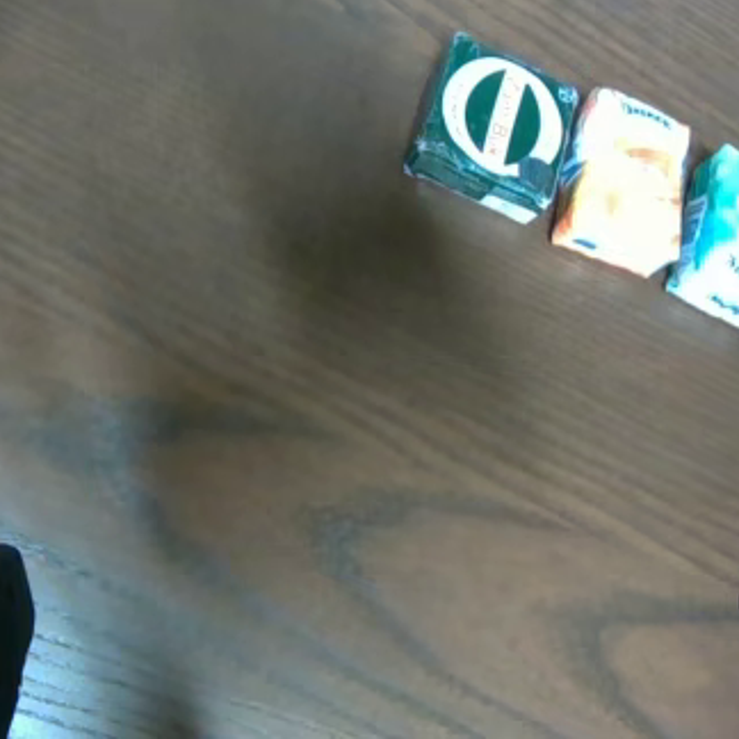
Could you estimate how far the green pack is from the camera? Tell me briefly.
0.308 m from the camera.
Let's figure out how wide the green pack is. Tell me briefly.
Just about 0.061 m.
